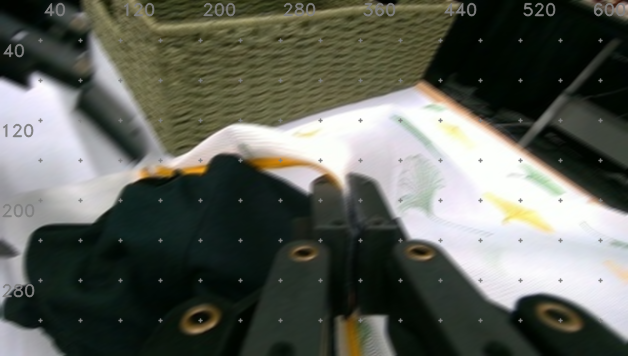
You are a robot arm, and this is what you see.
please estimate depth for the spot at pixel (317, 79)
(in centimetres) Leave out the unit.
34.0
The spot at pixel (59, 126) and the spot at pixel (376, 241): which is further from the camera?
spot at pixel (59, 126)
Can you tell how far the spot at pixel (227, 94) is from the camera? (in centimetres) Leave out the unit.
27.9
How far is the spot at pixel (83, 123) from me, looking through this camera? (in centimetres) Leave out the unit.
29.6
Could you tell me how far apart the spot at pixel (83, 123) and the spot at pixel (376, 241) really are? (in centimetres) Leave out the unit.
32.2
